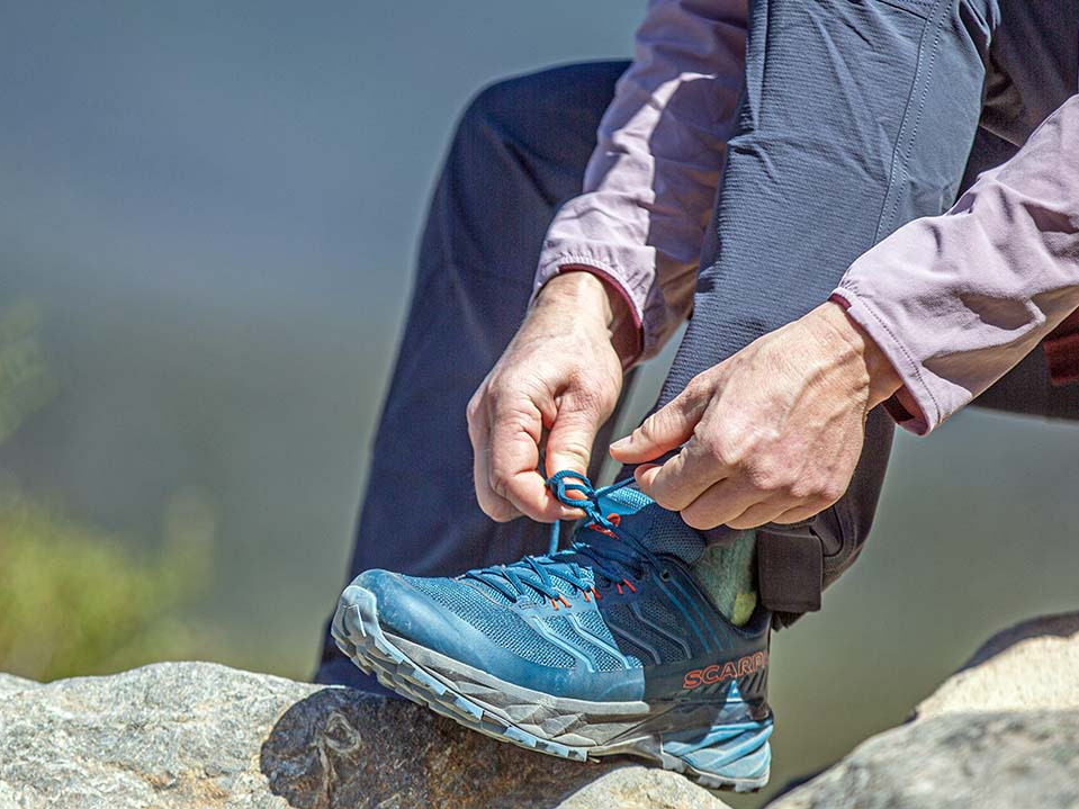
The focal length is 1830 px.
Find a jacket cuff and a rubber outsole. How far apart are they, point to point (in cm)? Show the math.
Jacket cuff: pixel (902, 362), depth ≈ 110.2 cm
Rubber outsole: pixel (489, 722), depth ≈ 113.0 cm
Gap in the image plane ≈ 33.3 cm
Depth gap = 113.0 − 110.2 = 2.8 cm
Distance = √(gap in the image plane² + depth gap²) = √(33.3² + 2.8²) = 33.4 cm
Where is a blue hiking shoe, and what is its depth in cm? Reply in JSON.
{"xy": [578, 647], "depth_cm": 115.8}
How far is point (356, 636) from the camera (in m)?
1.096
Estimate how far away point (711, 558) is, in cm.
121.4
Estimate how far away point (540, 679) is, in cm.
113.6
